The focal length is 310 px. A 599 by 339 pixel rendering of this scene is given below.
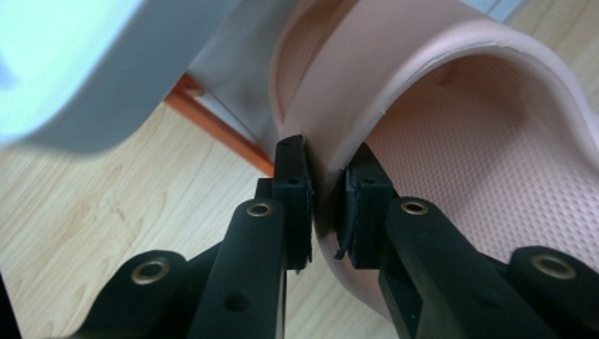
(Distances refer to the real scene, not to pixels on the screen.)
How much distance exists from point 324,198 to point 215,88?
0.181 m

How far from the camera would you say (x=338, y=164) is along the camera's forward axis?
96 mm

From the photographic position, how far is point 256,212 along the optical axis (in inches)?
3.06

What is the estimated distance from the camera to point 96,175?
28.8 cm

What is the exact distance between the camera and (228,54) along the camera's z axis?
0.811ft

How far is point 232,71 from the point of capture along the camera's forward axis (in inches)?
9.57

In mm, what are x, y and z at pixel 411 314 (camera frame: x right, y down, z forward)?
(25, 32, 67)

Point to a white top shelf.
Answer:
(78,64)

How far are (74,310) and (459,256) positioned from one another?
1.090ft

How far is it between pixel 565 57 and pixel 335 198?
0.168 meters

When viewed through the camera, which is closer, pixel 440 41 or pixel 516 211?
pixel 440 41

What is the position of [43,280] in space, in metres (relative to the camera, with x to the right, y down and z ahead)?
(-0.247, 0.106, 0.293)

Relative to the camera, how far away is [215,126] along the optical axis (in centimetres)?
17.2

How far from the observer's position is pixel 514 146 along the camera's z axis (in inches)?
5.25

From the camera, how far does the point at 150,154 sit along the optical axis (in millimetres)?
267

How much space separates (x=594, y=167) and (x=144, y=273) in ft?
0.501

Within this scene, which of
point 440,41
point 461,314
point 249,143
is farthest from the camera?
point 249,143

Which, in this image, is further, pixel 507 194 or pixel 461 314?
pixel 507 194
